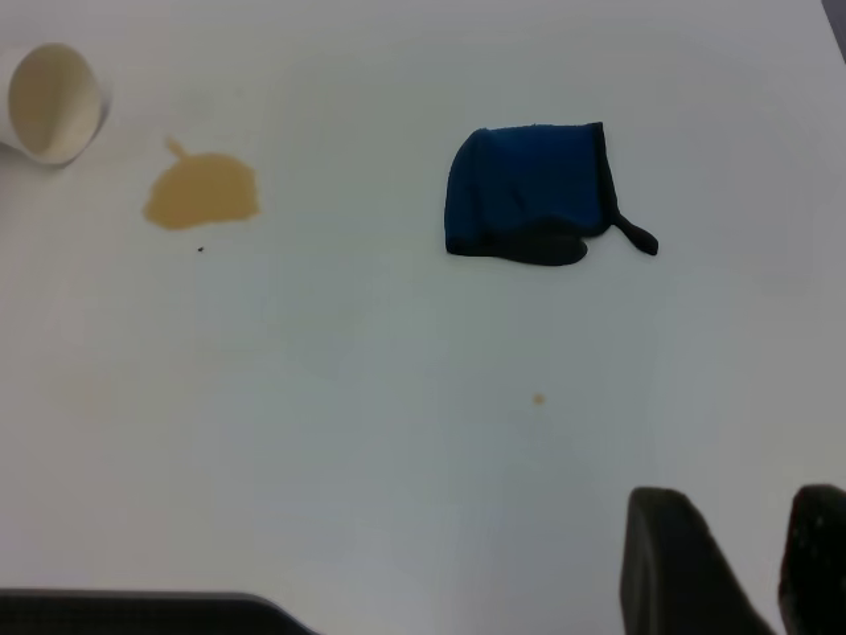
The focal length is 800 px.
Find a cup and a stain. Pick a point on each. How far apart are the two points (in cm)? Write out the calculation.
Cup: pixel (50, 95), depth ≈ 62.7 cm
Stain: pixel (206, 188), depth ≈ 61.6 cm
Offset in the image plane ≈ 14.2 cm
Depth offset = 62.7 − 61.6 = 1.1 cm
Straight-line distance = √(offset in the image plane² + depth offset²) = √(14.2² + 1.1²) = 14.2 cm
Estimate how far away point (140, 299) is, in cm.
56.4
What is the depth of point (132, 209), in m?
0.607
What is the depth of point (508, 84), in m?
0.668
